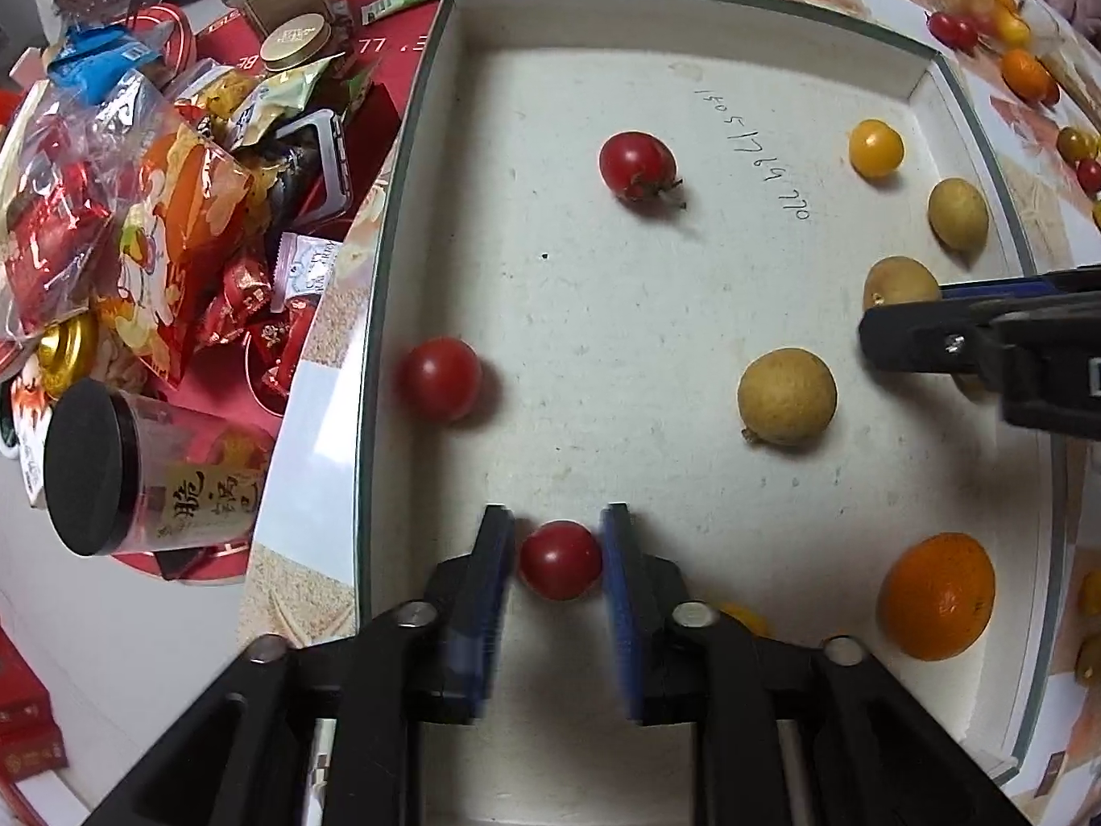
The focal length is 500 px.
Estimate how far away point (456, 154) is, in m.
0.154
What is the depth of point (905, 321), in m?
0.108
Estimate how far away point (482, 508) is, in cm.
13.2
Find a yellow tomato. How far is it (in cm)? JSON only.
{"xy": [876, 148], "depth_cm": 13.6}
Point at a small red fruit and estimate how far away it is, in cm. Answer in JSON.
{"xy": [559, 555], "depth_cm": 11.3}
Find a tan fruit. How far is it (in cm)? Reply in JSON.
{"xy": [787, 396], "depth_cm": 11.2}
